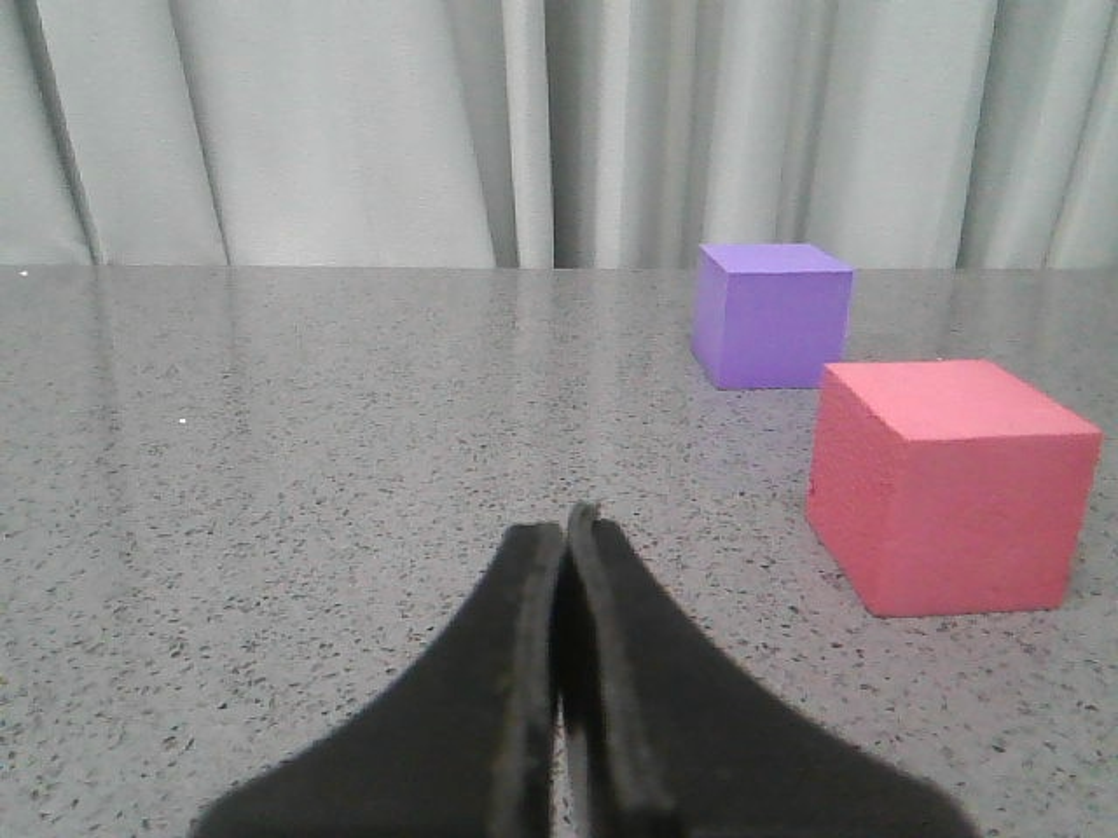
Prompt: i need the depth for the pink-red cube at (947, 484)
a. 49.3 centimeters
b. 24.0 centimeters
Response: b.

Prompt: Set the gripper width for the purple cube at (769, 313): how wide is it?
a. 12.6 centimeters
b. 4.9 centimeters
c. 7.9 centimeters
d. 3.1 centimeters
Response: c.

